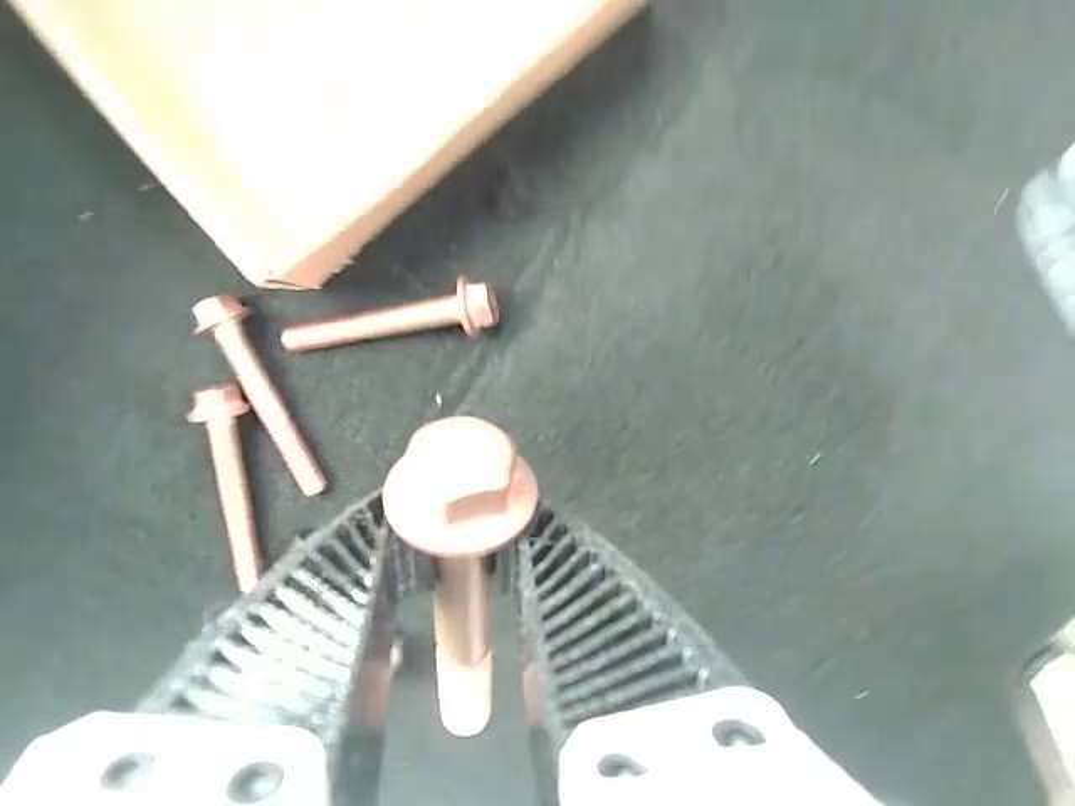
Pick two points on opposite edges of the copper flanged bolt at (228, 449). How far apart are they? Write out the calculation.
Real size ≈ 5.8 cm
Opposite edges: (209, 386), (258, 544)
Size in the image = √((258 − 209)² + (544 − 386)²) = 165 px
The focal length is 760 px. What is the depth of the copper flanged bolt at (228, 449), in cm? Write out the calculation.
Distance from the camera = focal length × real size / size in the image = 760 × 5.8 / 165 = 26.7 cm
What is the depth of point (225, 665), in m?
0.088
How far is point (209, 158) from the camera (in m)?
0.263
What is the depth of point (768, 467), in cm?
25.5
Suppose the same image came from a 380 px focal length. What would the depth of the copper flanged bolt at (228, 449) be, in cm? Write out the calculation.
Distance from the camera = focal length × real size / size in the image = 380 × 5.8 / 165 = 13.4 cm
